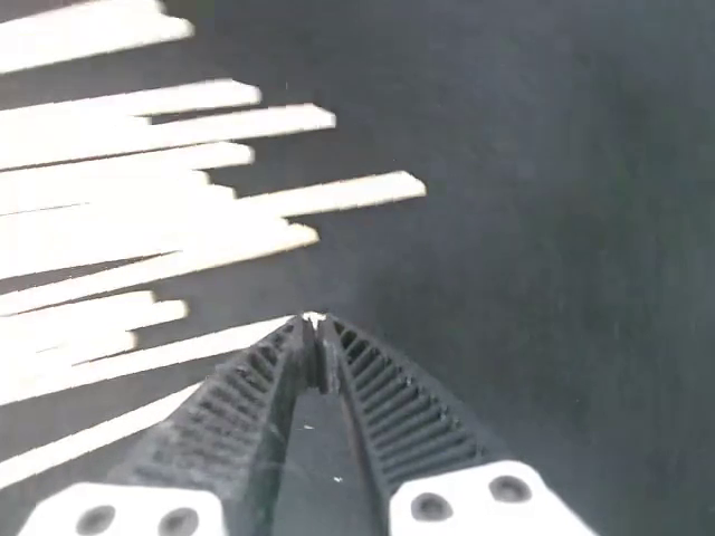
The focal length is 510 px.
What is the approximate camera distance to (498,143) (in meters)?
0.158

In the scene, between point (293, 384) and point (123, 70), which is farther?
point (123, 70)

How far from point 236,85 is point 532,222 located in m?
0.100

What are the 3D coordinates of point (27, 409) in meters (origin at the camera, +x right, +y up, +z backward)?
(-0.092, -0.042, -0.144)

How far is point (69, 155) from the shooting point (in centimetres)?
14.8

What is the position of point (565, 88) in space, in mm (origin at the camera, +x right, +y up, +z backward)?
(68, 54, -161)

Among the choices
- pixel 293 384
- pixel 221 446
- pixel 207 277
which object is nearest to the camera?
pixel 221 446

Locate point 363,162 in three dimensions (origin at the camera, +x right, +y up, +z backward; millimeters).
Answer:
(4, 30, -155)

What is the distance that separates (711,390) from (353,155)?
132mm

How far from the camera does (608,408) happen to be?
0.155 meters

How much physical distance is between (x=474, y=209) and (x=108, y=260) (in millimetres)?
109

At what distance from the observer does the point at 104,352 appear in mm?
146

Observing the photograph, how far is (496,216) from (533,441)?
69 mm

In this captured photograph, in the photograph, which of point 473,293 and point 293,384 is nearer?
point 293,384

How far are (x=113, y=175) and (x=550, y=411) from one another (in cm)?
14.7

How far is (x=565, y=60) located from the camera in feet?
0.531

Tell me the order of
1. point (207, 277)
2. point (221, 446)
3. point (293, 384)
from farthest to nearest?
1. point (207, 277)
2. point (293, 384)
3. point (221, 446)

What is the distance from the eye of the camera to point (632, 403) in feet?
0.510

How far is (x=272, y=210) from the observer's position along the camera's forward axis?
15.2cm

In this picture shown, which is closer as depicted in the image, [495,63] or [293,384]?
[293,384]

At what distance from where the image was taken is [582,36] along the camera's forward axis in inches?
6.40

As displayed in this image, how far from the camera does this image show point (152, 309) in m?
0.147

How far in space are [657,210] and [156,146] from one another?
6.08 inches
